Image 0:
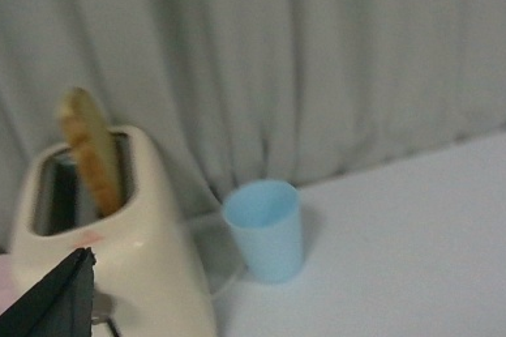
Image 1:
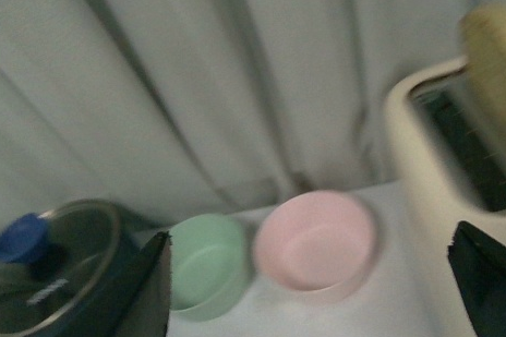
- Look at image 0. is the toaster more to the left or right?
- left
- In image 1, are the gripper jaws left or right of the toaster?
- left
